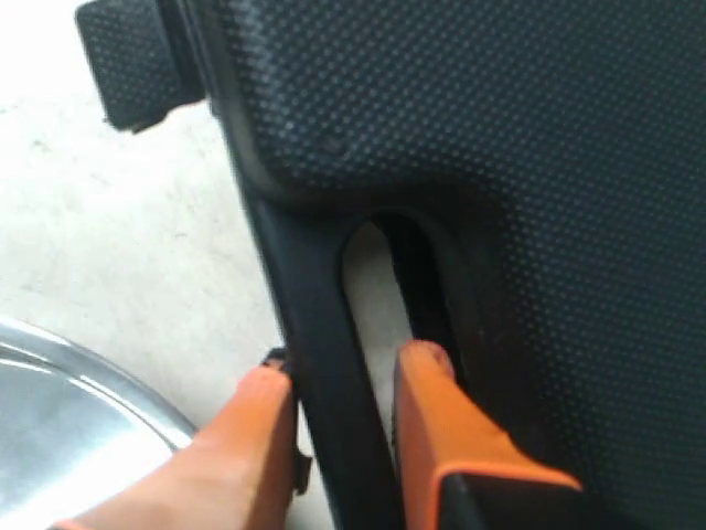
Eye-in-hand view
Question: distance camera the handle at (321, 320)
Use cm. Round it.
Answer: It's 10 centimetres away.

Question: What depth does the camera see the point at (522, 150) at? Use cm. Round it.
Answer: It's roughly 9 centimetres from the lens.

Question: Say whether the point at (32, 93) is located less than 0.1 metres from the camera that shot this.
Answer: No

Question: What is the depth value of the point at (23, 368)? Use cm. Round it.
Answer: Somewhere near 18 centimetres.

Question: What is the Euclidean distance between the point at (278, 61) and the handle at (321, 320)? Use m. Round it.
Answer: It's about 0.04 metres.

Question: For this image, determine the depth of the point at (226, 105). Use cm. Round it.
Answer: It's roughly 9 centimetres from the lens.

